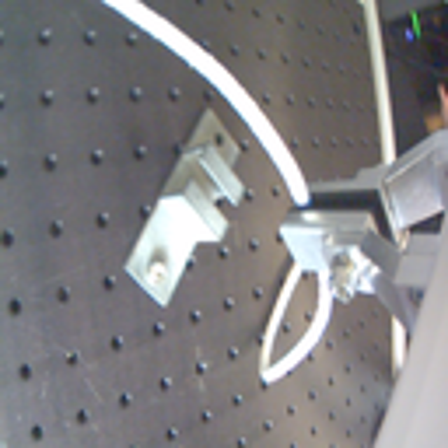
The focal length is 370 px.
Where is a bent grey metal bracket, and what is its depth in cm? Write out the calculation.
Location: (187, 215)
Edges: (163, 197), (226, 228)
Apparent size = √((226 - 163)² + (228 - 197)²) = 70 px
Physical size ≈ 3.6 cm
Distance from the camera = focal length × physical size / apparent size = 370 × 3.6 / 70 = 19.0 cm
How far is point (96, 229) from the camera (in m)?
0.18
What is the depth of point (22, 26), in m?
0.16
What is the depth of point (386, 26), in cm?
38.7
